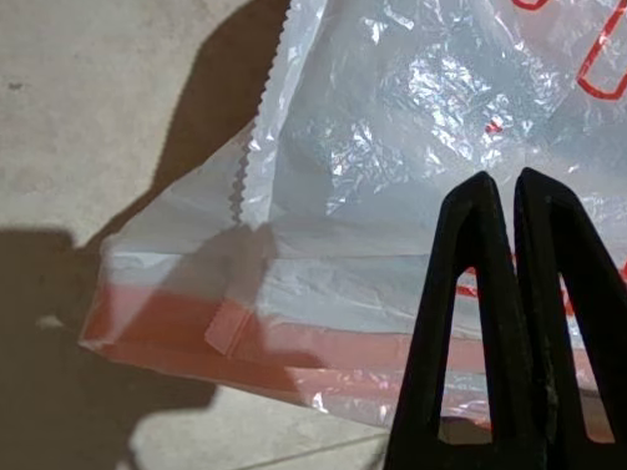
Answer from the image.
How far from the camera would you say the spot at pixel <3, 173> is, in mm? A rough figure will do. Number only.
509
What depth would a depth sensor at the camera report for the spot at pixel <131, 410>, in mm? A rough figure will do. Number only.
516
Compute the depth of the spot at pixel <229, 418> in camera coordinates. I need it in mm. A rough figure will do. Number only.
527
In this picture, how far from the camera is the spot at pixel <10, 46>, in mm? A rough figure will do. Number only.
514
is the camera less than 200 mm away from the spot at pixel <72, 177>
no
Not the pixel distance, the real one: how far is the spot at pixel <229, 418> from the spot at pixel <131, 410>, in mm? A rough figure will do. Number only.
60
